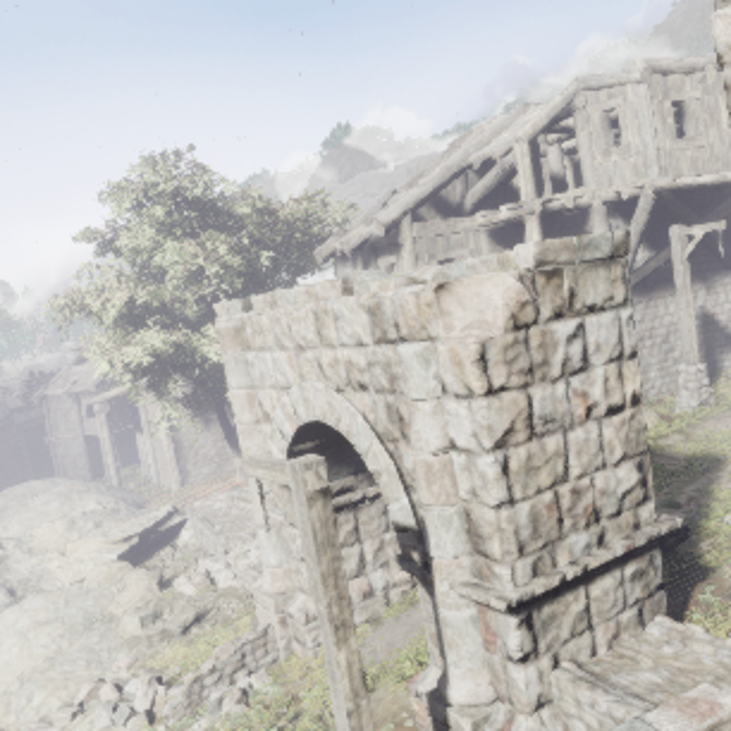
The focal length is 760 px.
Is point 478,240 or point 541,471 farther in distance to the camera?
point 478,240

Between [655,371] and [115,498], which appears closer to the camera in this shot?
[655,371]

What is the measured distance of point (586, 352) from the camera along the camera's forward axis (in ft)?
29.1

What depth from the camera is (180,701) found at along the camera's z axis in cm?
1293

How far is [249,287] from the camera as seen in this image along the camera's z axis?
29.7 metres

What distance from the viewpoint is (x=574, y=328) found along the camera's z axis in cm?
876

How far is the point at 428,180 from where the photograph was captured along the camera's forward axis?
21.8m

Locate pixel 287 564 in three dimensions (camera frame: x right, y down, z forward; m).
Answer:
(-1.35, 3.64, 13.81)

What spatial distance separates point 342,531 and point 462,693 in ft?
16.6

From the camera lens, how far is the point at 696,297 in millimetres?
22263

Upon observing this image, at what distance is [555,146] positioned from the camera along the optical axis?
2593 centimetres

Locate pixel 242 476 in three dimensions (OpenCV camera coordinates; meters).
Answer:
(-5.17, 4.89, 33.37)

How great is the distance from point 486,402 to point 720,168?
50.0 ft

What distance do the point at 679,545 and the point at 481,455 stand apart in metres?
5.89

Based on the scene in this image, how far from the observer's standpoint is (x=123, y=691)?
14763mm

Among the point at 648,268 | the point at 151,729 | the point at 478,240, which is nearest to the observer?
the point at 151,729

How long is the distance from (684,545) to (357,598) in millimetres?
5697

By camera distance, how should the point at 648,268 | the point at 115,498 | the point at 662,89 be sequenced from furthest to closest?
the point at 115,498, the point at 648,268, the point at 662,89

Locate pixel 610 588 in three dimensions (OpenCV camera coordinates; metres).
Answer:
(3.05, 2.76, 9.07)

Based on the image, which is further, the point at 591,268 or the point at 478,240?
the point at 478,240

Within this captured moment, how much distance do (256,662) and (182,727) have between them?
1582 mm

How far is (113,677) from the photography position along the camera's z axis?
52.6ft

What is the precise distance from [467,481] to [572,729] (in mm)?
3098
